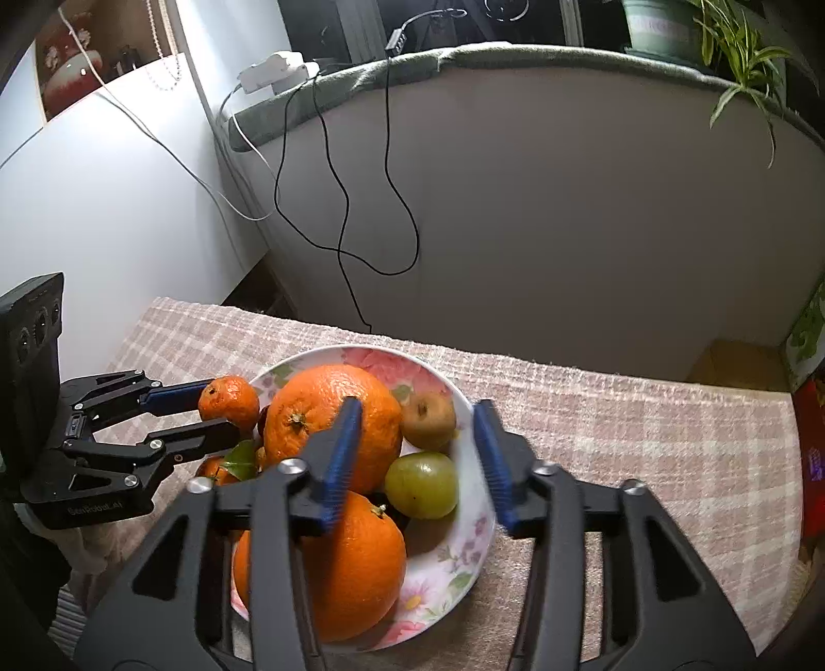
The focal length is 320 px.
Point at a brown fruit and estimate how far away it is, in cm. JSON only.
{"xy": [427, 418], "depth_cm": 13.6}
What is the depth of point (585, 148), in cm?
30.9
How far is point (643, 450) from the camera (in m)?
0.142
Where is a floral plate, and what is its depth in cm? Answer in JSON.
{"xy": [454, 557], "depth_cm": 11.2}
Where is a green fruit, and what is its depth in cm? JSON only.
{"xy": [423, 485], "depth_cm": 12.2}
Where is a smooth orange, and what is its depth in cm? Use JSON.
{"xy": [356, 562], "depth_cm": 8.1}
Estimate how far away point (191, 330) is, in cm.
31.2
